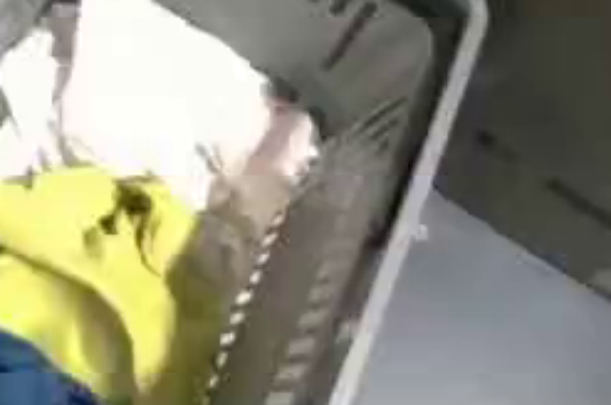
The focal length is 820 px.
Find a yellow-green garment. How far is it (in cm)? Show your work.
Position in the image: (60, 263)
Edge pixels: (52, 360), (164, 188)
Size in the image = √((164 - 52)² + (360 - 188)²) = 205 px
Actual size ≈ 12.9 cm
Distance from the camera = focal length · actual size / size in the image = 820 · 12.9 / 205 = 51.6 cm
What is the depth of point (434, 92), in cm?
44.7
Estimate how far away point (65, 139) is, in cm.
56.4
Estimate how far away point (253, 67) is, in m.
0.583
